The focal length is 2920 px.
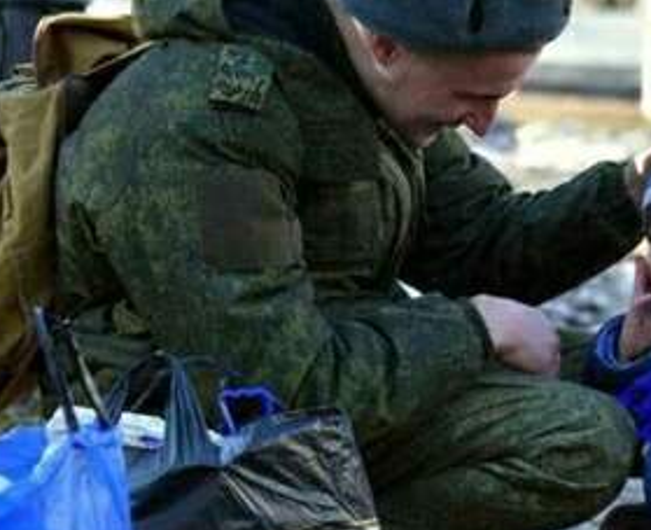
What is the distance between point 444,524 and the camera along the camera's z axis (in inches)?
199

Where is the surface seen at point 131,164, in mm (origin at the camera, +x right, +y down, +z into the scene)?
(-311, -161, 4723)

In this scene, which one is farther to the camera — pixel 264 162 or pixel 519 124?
pixel 519 124

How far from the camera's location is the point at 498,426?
16.3ft

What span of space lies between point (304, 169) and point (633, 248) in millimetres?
932

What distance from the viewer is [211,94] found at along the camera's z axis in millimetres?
4748

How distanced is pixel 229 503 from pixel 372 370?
1.70 ft

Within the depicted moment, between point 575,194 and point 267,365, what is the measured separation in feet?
3.43

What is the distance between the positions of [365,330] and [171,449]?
589mm

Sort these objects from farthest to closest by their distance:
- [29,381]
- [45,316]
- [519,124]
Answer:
[519,124], [29,381], [45,316]

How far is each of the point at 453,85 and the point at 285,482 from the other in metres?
0.81

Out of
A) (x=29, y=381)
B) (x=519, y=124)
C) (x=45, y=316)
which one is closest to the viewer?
(x=45, y=316)

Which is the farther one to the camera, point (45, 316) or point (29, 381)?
point (29, 381)

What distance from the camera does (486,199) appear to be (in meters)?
5.62

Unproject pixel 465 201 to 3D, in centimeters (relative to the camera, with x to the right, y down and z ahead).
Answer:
(27, -12, 560)

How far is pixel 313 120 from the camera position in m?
4.88

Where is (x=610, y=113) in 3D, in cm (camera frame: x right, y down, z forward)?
(251, -134, 2572)

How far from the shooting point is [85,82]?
4947mm

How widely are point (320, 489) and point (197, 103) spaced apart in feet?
2.23

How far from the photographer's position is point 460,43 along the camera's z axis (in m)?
4.76

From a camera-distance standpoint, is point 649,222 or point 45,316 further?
point 649,222

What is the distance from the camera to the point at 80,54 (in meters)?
5.06

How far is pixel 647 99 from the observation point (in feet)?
86.1
